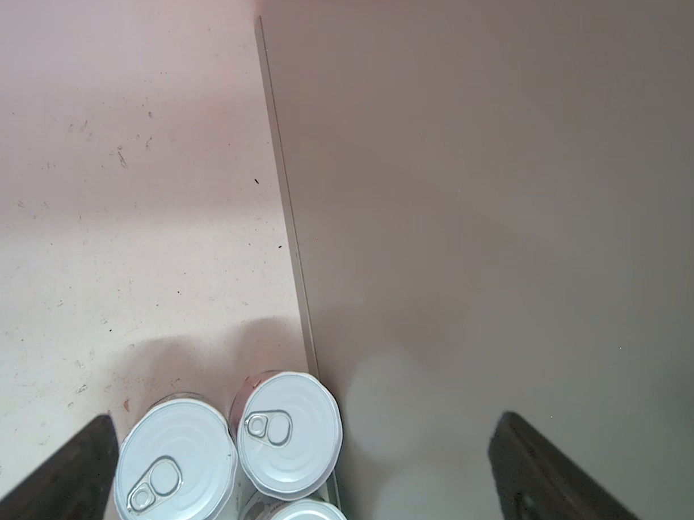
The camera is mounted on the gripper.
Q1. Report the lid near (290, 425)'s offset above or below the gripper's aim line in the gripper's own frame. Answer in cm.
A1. You'd move 15.0 centimeters down.

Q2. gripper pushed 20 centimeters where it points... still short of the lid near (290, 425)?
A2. No.

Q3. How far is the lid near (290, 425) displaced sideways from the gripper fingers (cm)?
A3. It's 0.7 centimeters to the left.

